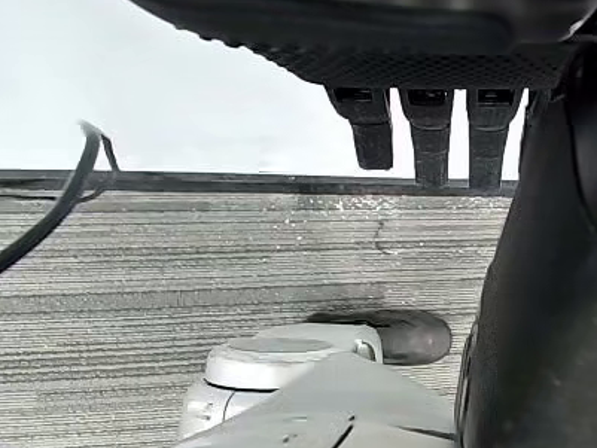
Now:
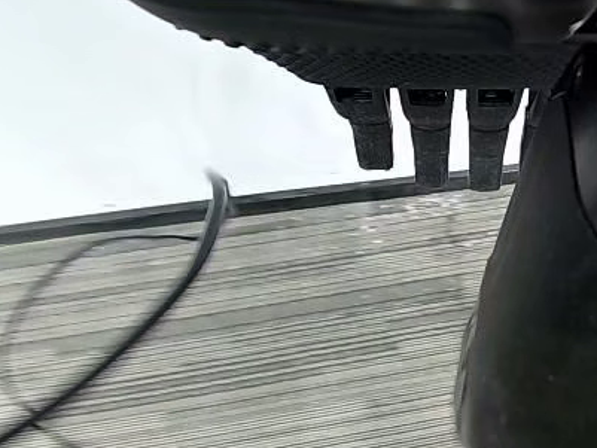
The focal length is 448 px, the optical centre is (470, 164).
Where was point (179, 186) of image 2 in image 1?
[75, 150]
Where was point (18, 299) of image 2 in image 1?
out of view
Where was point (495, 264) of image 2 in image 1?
on the gripper
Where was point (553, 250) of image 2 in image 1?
on the gripper
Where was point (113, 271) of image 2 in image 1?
out of view
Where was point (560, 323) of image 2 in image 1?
on the gripper
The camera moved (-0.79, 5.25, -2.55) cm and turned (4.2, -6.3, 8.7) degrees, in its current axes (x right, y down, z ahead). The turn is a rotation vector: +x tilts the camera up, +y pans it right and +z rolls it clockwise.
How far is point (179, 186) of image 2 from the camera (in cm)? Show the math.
Same point in image 1: (75, 150)
Lens distortion: small
Corrected for the turn = (75, 150) rotated by (-4.2, 6.3, -8.7) degrees = (158, 234)
Shift in y = 234 − 186 = 48 px
Pixels from centre = 234 − 164 = 70 px
Depth = (focal length × move down − pixels from centre × move ahead) / shift = (448 × 5.25 − 70 × (-2.55)) / 48 = (2352 − (-178.5)) / 48 = 2530.5 / 48 = 52.7 cm
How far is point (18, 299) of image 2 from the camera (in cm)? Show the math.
Same point in image 1: out of view, so can't triangulate
Estimated depth ≈ 52.2 cm
